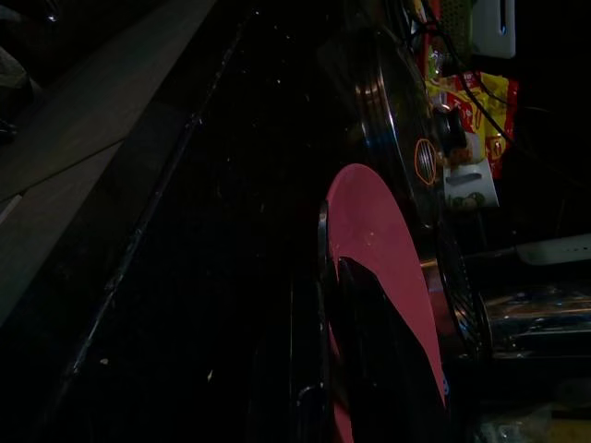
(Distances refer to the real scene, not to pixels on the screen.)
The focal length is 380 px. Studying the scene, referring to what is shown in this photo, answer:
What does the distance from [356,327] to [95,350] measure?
5.9 centimetres

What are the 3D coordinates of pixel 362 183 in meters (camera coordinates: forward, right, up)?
(0.177, 0.031, 0.014)

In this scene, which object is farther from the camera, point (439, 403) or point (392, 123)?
point (392, 123)

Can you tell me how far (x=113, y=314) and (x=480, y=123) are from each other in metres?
0.623

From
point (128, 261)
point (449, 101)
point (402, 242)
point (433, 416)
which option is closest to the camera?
point (433, 416)

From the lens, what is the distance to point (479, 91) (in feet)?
1.901

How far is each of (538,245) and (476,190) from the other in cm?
12.4

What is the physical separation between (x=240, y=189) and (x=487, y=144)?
57.7 centimetres

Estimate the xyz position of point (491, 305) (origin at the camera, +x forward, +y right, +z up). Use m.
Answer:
(0.404, 0.211, -0.100)

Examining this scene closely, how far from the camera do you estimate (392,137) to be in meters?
0.305

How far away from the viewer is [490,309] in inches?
15.74

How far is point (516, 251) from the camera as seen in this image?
478 mm

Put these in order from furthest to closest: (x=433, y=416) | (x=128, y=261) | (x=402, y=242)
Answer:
(x=402, y=242) → (x=128, y=261) → (x=433, y=416)

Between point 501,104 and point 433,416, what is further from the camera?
point 501,104

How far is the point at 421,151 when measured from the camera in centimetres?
34.6

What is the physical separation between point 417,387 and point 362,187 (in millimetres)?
120

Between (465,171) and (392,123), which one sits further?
(465,171)

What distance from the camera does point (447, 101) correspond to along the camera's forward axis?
1.835 feet

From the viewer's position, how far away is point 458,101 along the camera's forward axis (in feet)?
1.840

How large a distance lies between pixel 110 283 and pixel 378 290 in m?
0.066

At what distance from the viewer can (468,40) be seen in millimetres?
754

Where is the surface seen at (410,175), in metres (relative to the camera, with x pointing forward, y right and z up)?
(0.307, 0.093, 0.031)

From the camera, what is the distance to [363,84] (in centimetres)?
31.1
